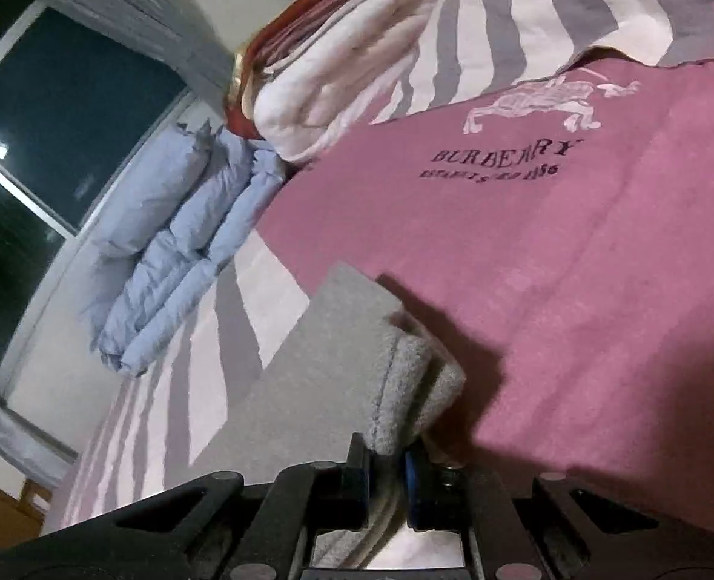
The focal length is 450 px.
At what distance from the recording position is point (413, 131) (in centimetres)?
46.1

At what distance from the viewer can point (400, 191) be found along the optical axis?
37.0 cm

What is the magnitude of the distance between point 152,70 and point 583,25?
1774mm

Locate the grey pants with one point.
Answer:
(405, 384)

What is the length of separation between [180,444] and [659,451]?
401 mm

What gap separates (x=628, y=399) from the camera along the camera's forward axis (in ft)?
0.376

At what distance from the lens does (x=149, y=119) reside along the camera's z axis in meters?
1.598

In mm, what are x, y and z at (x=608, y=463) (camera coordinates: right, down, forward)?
(71, 48, 107)

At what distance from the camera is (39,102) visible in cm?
142.5

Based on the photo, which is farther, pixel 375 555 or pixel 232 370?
pixel 232 370

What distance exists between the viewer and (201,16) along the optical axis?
1514 millimetres

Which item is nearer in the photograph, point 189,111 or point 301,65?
point 301,65

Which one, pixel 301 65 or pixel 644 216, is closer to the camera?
pixel 644 216

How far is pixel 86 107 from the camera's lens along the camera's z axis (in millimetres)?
1504

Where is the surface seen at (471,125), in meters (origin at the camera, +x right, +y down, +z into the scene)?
(0.094, -0.141, 0.357)

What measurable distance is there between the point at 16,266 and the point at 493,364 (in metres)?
2.020

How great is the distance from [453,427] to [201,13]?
1921mm

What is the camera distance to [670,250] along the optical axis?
0.440 feet

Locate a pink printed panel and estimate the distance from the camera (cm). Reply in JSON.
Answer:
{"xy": [659, 232], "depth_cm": 14.2}
